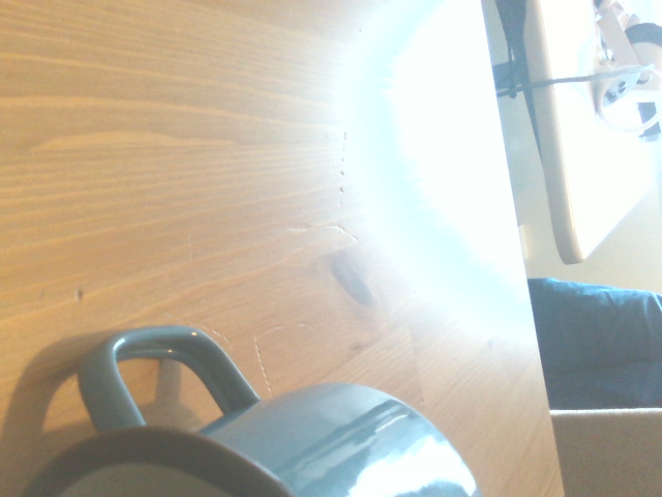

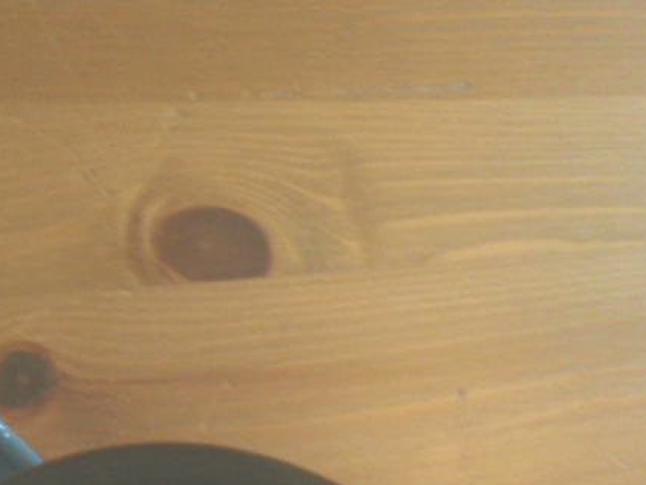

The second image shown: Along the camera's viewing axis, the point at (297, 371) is 24.1cm out.
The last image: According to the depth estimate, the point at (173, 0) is 24.4cm from the camera.
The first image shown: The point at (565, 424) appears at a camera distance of 93.2cm.
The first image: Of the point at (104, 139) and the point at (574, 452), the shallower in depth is the point at (104, 139).
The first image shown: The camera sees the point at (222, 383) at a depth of 17.5cm.
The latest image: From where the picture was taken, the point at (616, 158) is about 29.5cm away.
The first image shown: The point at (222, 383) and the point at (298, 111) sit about 12.5cm from each other.
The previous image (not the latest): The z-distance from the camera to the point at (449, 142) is 40.9cm.
